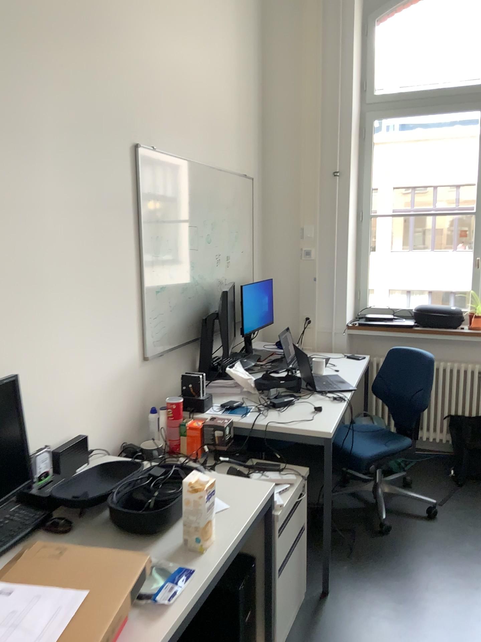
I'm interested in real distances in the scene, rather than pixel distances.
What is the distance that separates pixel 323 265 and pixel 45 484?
271cm

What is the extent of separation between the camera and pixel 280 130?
12.9ft

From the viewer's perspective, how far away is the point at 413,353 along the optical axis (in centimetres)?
331

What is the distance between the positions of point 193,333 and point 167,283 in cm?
42

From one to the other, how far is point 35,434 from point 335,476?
1915mm

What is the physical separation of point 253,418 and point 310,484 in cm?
39

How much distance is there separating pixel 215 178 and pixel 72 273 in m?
1.47

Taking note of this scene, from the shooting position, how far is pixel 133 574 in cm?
118

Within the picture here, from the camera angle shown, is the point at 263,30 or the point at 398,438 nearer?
the point at 398,438

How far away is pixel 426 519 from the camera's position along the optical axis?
3025 mm

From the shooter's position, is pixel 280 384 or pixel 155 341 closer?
pixel 155 341

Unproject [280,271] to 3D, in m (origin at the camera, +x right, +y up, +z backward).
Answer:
(0.31, 0.33, -4.08)

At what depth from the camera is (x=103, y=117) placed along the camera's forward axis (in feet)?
7.24

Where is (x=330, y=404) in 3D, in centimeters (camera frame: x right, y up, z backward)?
(47, -46, -273)

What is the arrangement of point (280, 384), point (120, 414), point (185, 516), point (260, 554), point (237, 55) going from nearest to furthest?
point (185, 516)
point (260, 554)
point (120, 414)
point (280, 384)
point (237, 55)

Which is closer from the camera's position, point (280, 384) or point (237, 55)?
point (280, 384)

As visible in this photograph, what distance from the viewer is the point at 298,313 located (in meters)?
4.14

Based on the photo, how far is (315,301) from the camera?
13.3 feet

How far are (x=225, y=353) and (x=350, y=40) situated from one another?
2.43 metres

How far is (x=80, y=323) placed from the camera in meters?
2.14

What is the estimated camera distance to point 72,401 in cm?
211

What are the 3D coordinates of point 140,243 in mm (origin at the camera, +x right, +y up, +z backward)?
(-462, 329, -2482)

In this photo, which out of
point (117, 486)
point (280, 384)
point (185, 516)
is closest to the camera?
point (185, 516)
